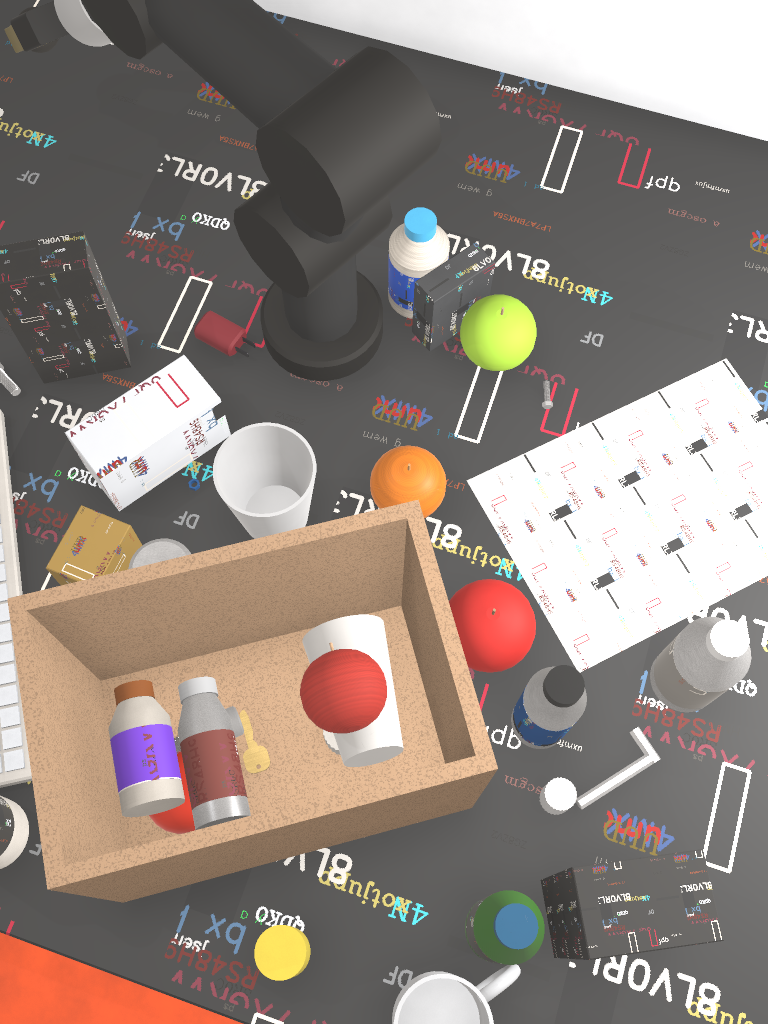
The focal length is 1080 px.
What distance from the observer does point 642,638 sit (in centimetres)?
97.9

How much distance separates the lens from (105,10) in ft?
2.996

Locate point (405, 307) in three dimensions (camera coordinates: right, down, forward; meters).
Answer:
(0.022, -0.205, 1.088)

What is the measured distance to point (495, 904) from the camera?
2.581 feet

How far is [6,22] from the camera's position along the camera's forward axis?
4.097 ft

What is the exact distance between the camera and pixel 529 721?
2.866ft

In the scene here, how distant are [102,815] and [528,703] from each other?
34.3 cm

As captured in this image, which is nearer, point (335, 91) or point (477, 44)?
point (335, 91)

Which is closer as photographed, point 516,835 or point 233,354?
point 516,835

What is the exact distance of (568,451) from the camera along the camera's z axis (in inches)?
41.28

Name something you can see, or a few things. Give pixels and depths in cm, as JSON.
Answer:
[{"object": "charger", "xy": [221, 334], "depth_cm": 107.2}]

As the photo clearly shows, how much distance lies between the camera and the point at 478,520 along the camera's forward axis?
1022mm

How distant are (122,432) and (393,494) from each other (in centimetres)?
24.9

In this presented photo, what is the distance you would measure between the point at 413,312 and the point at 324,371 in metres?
0.105

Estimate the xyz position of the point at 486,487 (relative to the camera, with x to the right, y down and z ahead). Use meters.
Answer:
(0.098, -0.023, 1.034)

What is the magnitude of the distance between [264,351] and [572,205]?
36.8 centimetres

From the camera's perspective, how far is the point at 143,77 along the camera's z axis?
4.001 ft
